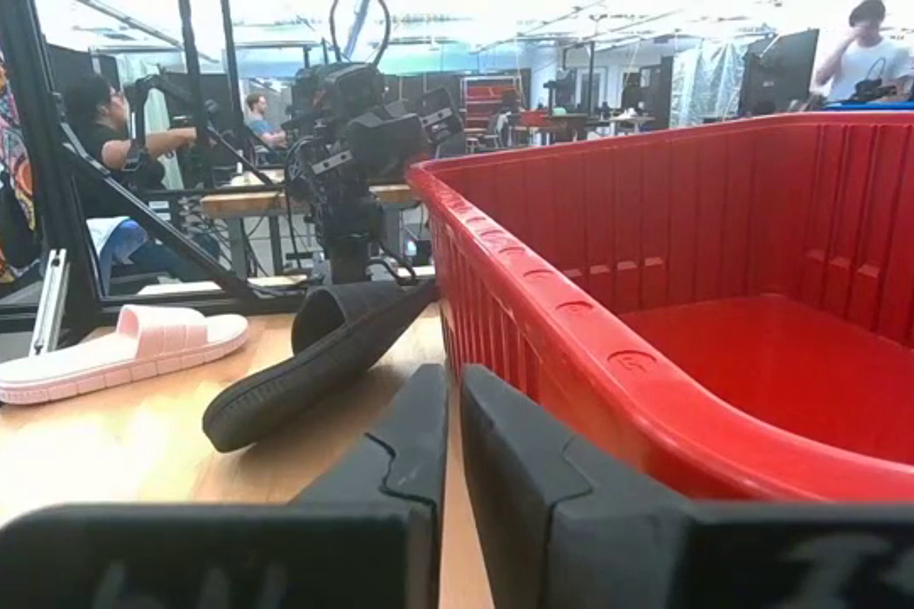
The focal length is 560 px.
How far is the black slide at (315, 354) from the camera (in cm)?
49.4
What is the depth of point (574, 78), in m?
5.26
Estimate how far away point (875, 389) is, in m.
0.46
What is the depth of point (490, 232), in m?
0.24
